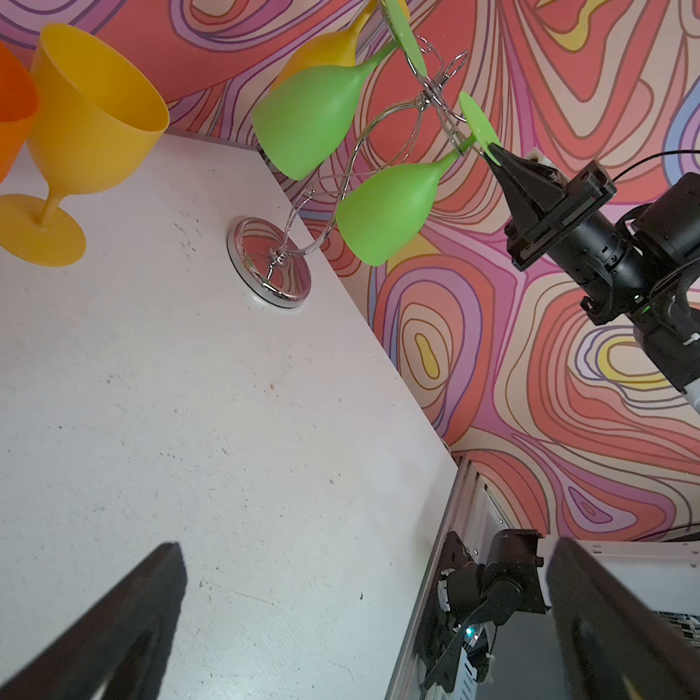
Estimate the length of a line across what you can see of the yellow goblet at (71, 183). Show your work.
Real span: about 18.5 cm
Edge pixels: (46, 265), (113, 49)
Apparent span = sqrt((113 - 46)^2 + (265 - 49)^2) = 226 px
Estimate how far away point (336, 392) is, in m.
0.593
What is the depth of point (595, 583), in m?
0.078
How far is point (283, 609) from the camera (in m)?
0.372
